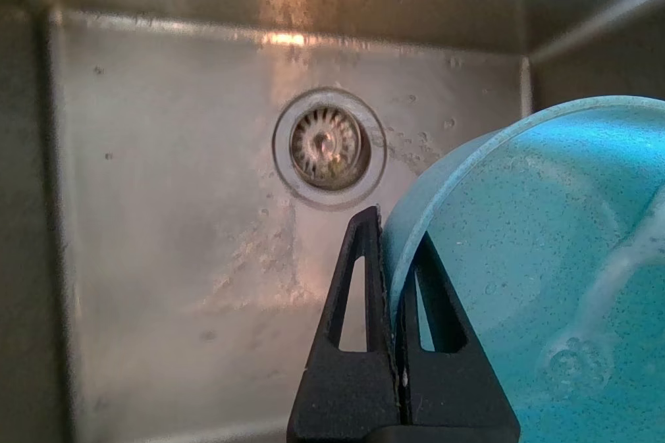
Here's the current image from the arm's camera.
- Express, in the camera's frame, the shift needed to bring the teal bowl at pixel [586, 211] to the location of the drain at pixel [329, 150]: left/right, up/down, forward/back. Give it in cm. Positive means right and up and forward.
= (-10.9, 7.9, 25.3)
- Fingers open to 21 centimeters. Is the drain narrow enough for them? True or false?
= True.
